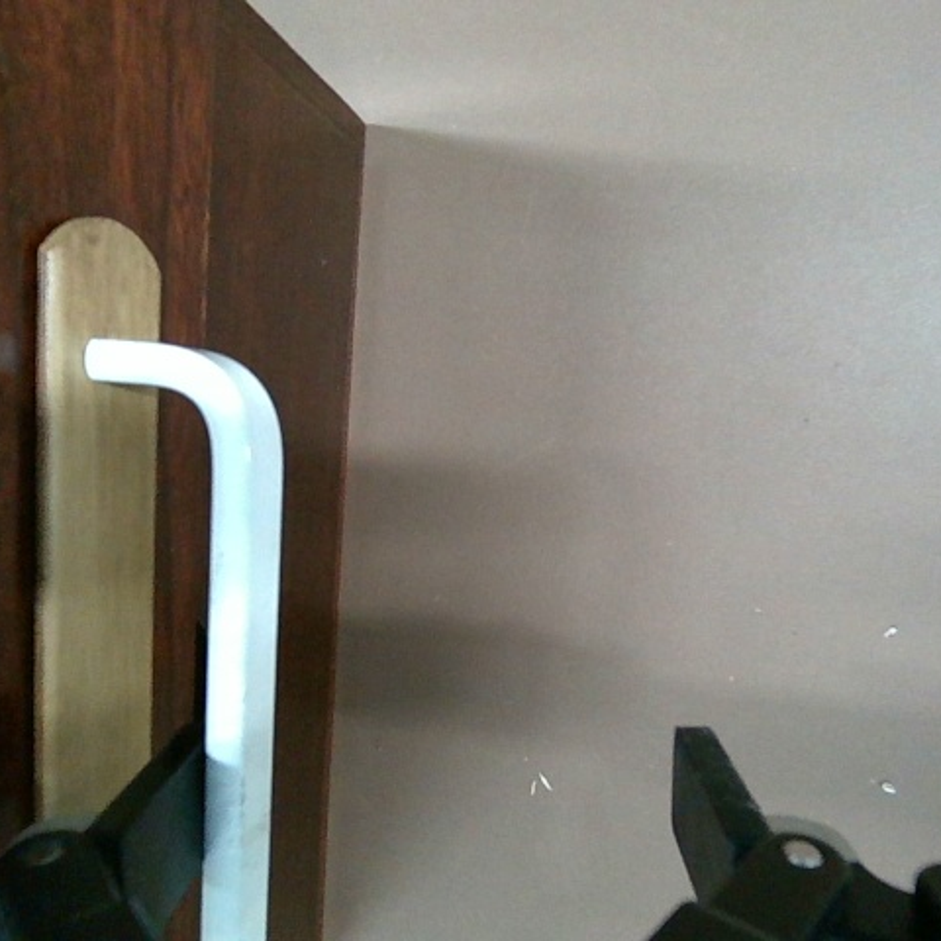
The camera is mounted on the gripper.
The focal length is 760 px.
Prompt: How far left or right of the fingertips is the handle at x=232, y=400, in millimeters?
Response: 36 mm to the left

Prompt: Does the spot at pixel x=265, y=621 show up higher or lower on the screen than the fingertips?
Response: higher

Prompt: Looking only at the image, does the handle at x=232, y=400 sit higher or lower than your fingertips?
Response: higher

